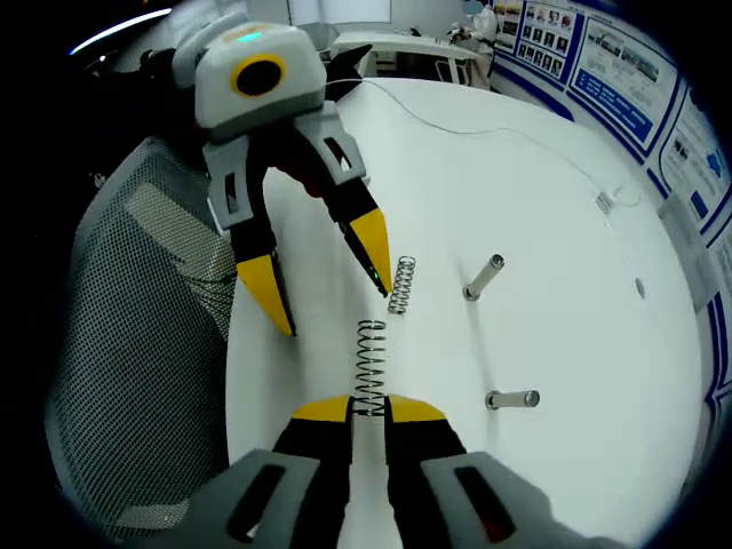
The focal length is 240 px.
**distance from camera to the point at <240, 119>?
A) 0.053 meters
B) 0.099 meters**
B

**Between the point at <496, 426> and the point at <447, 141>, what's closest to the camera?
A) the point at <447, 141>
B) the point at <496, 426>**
B

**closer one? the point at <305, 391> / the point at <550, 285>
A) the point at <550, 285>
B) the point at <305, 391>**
B

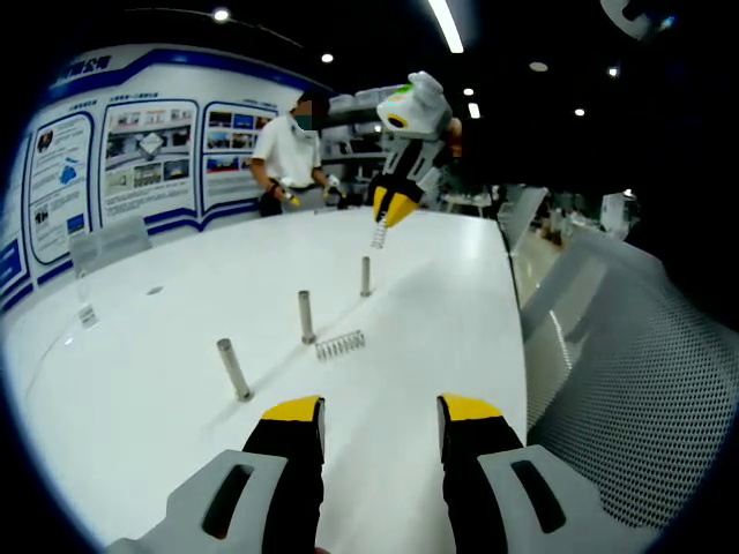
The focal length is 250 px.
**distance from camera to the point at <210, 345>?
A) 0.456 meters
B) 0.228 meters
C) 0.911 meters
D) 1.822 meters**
B

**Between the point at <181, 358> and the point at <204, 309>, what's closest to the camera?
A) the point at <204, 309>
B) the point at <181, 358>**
B

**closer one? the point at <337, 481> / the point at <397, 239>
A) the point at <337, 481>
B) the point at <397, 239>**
A

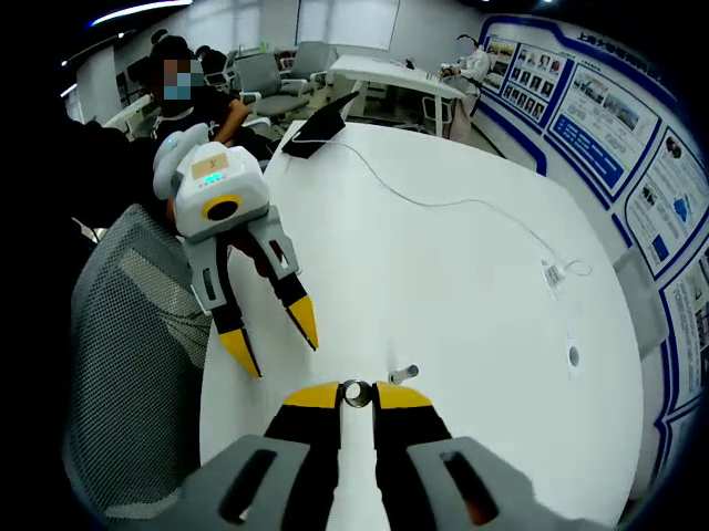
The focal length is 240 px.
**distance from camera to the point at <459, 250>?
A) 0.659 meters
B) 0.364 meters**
B

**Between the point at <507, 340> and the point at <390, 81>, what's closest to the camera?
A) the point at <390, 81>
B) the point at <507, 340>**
B

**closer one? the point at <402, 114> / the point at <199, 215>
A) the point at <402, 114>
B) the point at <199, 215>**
B

